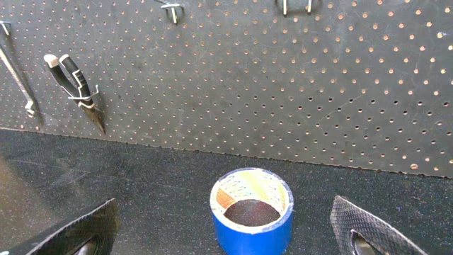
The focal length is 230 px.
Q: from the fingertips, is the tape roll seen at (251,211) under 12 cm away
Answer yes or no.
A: no
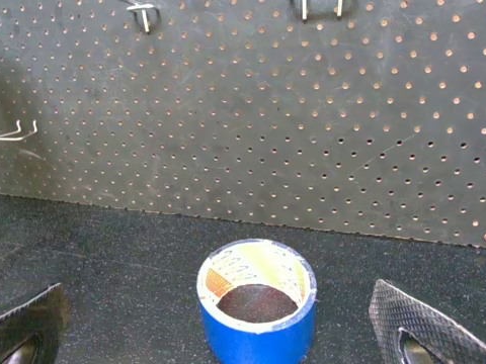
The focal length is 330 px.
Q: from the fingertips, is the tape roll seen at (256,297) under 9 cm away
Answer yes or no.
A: no
